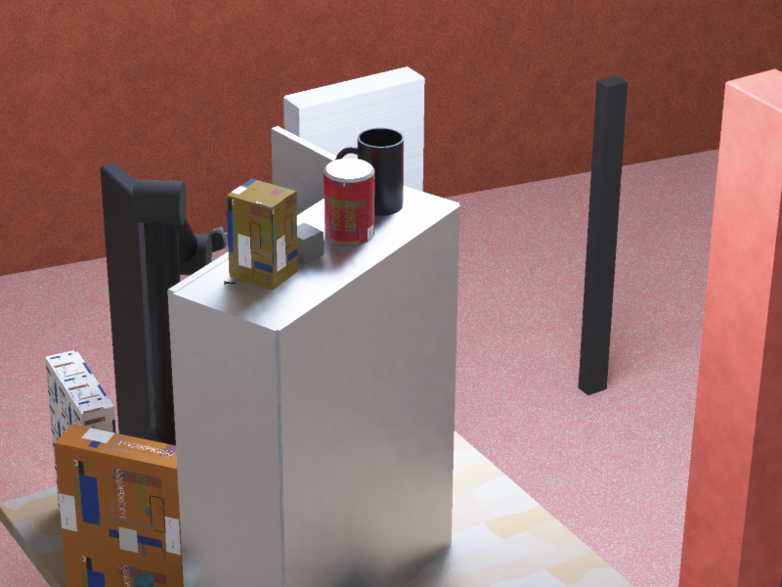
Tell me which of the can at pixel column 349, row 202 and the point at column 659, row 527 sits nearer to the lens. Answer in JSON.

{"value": "can at pixel column 349, row 202"}

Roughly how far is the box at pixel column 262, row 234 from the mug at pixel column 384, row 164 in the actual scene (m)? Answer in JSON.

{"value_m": 0.28}

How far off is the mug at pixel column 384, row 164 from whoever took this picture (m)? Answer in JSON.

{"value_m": 3.04}

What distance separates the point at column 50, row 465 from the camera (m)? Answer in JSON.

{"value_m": 5.16}

